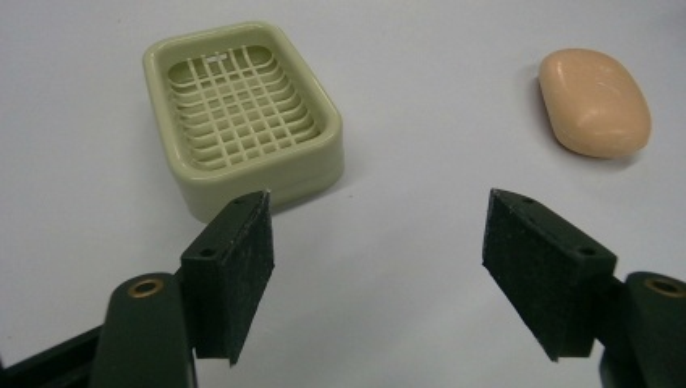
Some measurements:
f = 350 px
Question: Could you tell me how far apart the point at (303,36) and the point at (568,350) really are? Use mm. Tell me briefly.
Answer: roughly 268 mm

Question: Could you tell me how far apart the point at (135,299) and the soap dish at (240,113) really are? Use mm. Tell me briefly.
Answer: roughly 149 mm

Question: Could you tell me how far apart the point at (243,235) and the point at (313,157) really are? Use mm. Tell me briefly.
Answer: roughly 93 mm

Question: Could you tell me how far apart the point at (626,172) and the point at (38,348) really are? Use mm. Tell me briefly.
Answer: roughly 304 mm

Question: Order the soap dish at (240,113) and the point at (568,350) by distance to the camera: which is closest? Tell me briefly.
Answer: The point at (568,350) is nearer.

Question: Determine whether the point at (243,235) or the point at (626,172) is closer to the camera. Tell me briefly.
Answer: The point at (243,235) is the nearer one.

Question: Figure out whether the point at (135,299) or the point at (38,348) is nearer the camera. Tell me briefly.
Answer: It's the point at (135,299).

